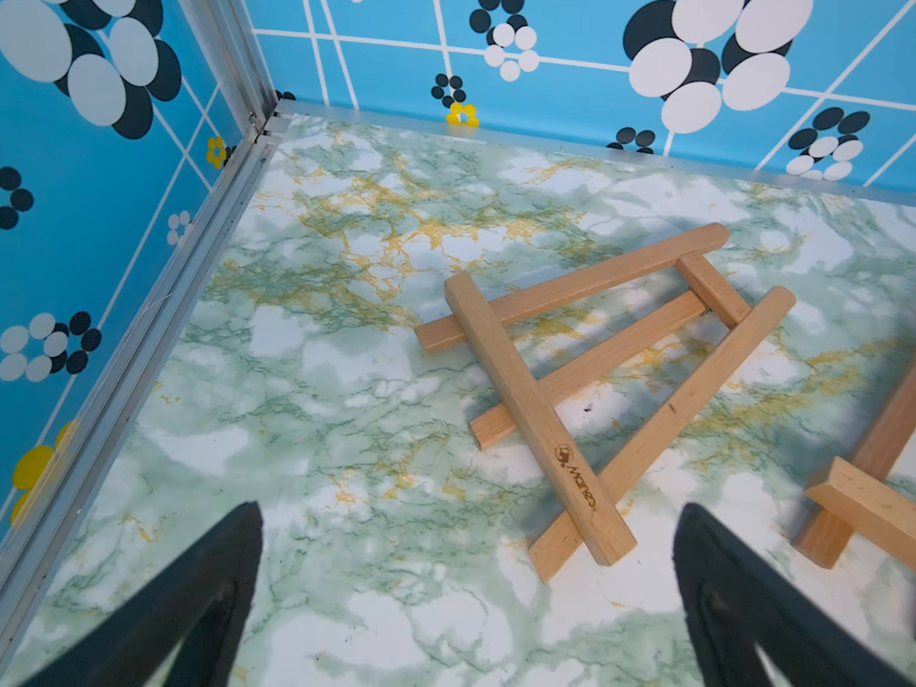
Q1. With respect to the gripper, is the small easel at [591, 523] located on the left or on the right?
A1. Right

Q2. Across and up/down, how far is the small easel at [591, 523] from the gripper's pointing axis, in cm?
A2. Right 7.5cm, down 13.2cm

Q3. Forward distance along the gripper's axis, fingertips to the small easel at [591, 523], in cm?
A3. Around 9.5cm

